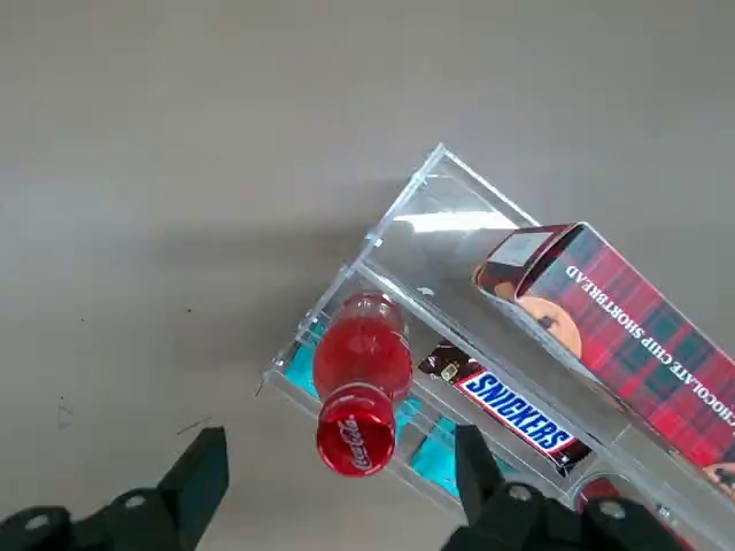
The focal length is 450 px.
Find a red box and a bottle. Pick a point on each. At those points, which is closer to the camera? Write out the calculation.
Red box: pixel (559, 272), depth ≈ 17.1 cm
Bottle: pixel (363, 364), depth ≈ 19.3 cm
Compare the depths: 17.1 < 19.3
Answer: red box
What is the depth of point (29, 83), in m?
0.39
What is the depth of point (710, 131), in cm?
38.6
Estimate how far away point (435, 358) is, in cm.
32.9
